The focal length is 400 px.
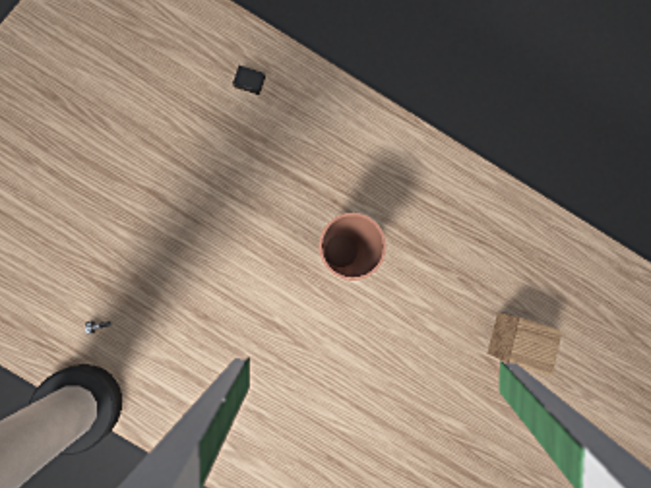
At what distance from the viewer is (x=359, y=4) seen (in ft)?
4.514

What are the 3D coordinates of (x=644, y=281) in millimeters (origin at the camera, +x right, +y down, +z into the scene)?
(427, 50, 525)

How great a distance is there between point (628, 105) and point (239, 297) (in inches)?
64.78

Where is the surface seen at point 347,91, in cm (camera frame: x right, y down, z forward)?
(3.0, -20.0, 51.4)

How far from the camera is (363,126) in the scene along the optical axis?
0.513 meters

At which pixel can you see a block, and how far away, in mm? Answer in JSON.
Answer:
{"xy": [526, 343], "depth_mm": 456}

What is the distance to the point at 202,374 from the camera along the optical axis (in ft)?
1.588

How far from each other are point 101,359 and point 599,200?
156.1 cm

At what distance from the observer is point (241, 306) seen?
1.611ft

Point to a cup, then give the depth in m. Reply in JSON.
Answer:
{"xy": [351, 248], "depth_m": 0.499}

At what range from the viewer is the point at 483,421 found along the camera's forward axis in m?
0.501

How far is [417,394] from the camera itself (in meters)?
0.498

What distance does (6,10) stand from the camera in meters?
1.299

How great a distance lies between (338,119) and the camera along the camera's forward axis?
1.678 feet
